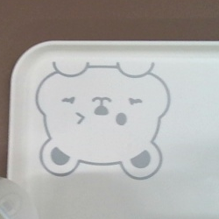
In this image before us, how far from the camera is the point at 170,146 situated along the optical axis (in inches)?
10.56

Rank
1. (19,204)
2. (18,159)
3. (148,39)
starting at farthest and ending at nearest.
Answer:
(148,39)
(18,159)
(19,204)

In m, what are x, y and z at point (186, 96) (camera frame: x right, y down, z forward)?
(0.057, -0.009, 0.273)

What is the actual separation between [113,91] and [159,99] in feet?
0.118

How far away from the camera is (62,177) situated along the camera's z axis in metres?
0.262

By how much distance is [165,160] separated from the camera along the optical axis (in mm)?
267

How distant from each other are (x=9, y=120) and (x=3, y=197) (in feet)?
0.370

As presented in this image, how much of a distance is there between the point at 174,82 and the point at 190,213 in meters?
0.100

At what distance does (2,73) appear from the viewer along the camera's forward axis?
272 mm

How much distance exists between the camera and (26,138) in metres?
0.263

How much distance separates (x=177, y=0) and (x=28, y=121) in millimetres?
150

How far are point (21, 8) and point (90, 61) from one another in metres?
0.074

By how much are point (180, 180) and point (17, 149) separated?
12.7 cm

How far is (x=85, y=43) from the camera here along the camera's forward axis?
0.262 m

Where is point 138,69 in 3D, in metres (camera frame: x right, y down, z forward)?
(0.021, -0.030, 0.273)

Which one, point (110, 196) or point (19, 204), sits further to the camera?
point (110, 196)

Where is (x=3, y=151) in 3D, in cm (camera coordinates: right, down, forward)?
(-8.5, 3.4, 26.5)

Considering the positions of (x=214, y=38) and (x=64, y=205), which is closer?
(x=64, y=205)

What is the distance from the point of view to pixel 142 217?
0.261m

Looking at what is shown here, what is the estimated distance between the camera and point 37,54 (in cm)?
26.4

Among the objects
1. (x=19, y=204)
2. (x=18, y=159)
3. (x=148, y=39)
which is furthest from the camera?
(x=148, y=39)

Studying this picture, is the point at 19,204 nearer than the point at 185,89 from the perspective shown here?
Yes

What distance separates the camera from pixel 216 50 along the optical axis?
0.897 feet
